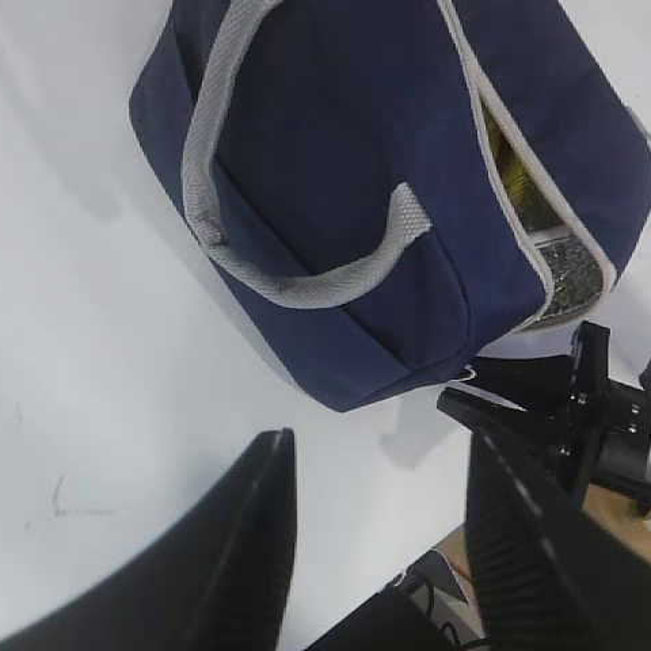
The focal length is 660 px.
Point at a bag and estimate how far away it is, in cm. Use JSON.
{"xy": [345, 176], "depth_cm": 27.8}
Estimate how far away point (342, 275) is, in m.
0.283
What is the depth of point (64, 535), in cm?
36.7
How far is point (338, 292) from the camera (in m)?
0.282
